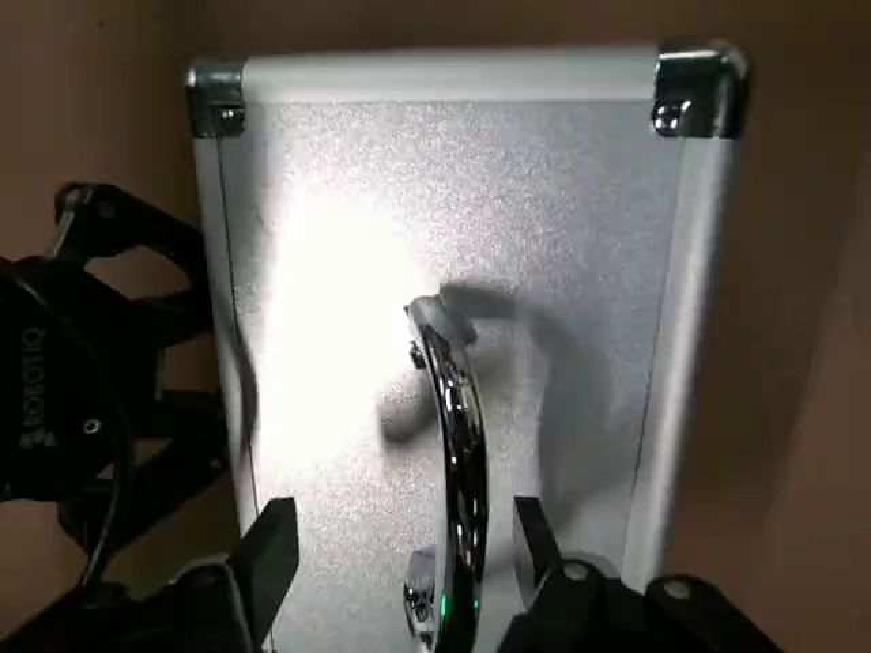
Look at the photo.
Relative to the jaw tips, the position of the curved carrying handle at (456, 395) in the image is higher.
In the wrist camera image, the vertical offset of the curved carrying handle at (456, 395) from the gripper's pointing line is 3.8cm up.
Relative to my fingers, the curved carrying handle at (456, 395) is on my right.
